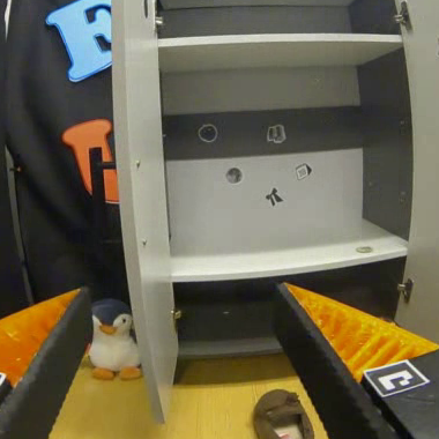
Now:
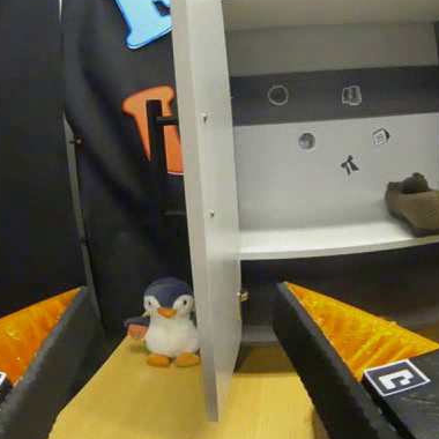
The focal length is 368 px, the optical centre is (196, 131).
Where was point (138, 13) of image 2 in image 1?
[80, 46]
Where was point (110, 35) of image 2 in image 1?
[52, 67]
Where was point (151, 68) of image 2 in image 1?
[90, 102]
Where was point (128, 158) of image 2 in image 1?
[66, 187]
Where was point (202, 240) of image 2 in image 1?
[137, 264]
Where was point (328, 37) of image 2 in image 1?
[256, 79]
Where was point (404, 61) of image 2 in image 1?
[328, 102]
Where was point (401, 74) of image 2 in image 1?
[324, 114]
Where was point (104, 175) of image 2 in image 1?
[42, 201]
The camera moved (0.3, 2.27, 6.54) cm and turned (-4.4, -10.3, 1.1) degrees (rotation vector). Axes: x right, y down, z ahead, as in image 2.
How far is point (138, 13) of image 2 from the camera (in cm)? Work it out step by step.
In image 1: (80, 46)
Lens distortion: too large to triangulate
Depth by eye ≈ 108.5 cm
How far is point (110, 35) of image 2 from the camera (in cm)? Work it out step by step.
In image 1: (52, 67)
Lens distortion: too large to triangulate
Depth by eye ≈ 108.9 cm
